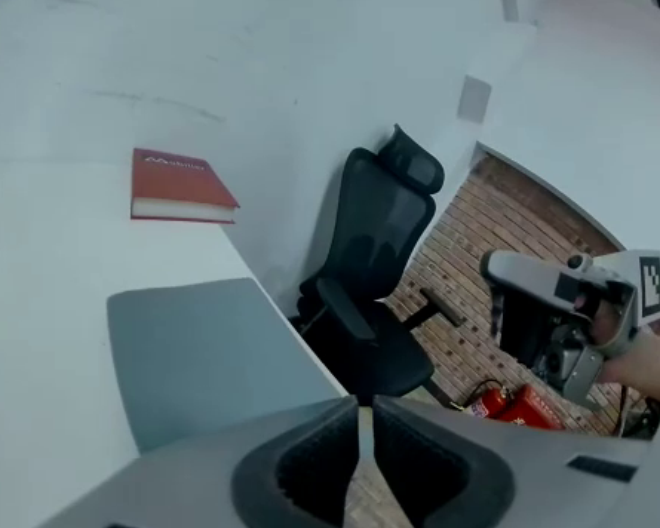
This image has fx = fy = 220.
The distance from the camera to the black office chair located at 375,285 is 99.3 centimeters.
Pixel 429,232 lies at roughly 128.9 centimeters from the camera.
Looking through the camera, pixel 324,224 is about 92.1 centimeters away.
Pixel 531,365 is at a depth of 16.6 centimeters.
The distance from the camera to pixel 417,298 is 135.0 centimeters.
